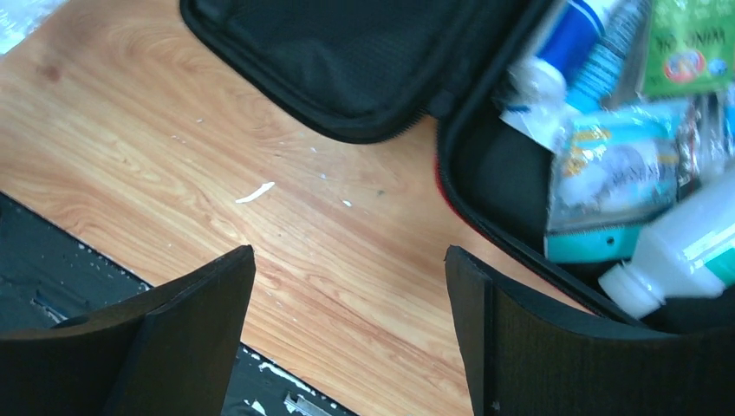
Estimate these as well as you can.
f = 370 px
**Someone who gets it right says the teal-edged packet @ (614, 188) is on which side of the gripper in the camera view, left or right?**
Right.

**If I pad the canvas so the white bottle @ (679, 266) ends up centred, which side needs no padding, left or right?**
Left.

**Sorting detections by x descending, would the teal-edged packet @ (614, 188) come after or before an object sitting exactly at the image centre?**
Before.

